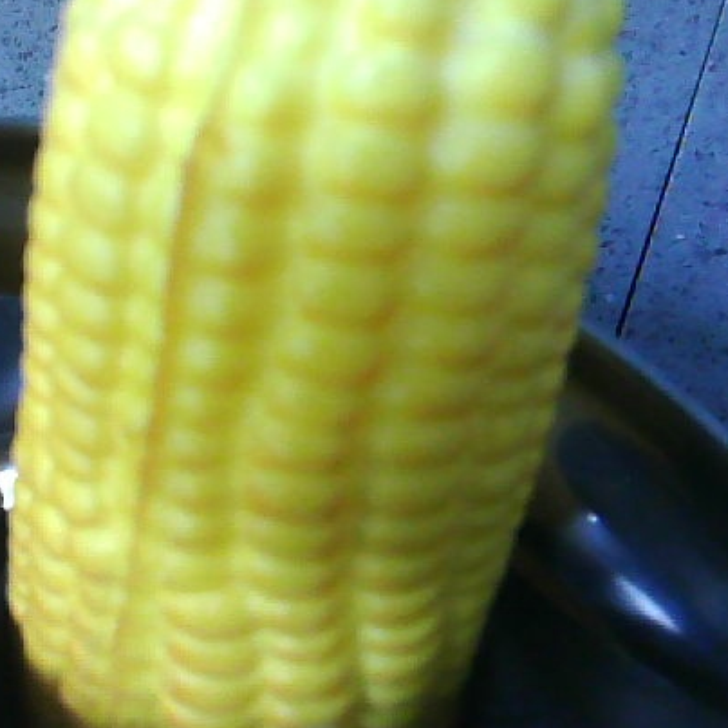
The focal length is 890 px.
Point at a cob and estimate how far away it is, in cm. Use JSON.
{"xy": [326, 159], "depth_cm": 5.8}
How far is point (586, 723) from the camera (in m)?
0.074
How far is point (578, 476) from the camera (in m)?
0.115
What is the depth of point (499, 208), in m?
0.060
